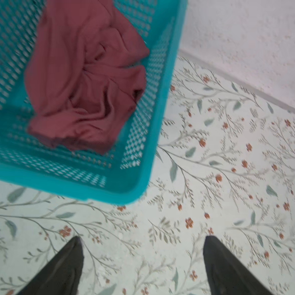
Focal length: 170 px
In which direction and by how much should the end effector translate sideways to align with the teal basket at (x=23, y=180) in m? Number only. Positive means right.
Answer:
-0.125
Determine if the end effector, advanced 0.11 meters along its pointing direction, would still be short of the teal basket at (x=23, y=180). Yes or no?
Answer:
no
